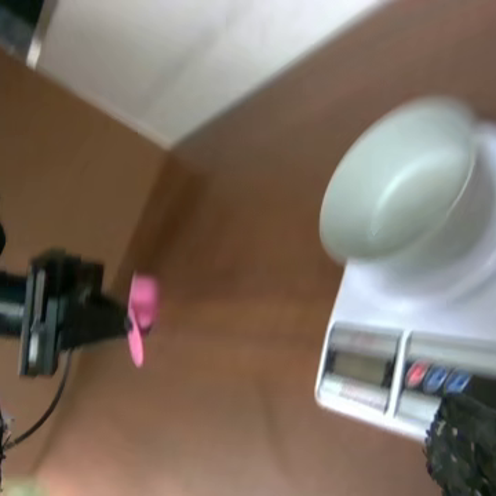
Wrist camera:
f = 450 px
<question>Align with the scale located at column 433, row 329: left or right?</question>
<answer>right</answer>
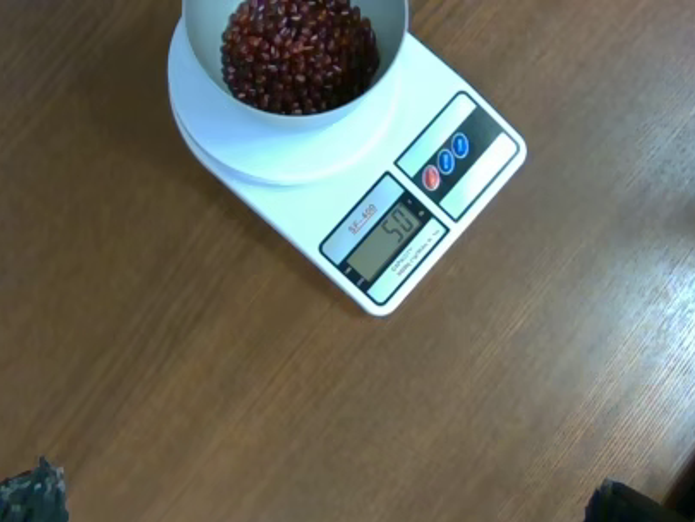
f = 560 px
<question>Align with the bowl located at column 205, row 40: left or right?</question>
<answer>left</answer>
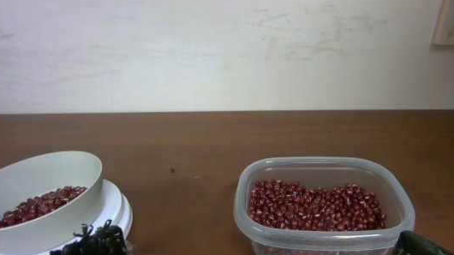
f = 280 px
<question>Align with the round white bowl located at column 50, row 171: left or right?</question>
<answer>left</answer>
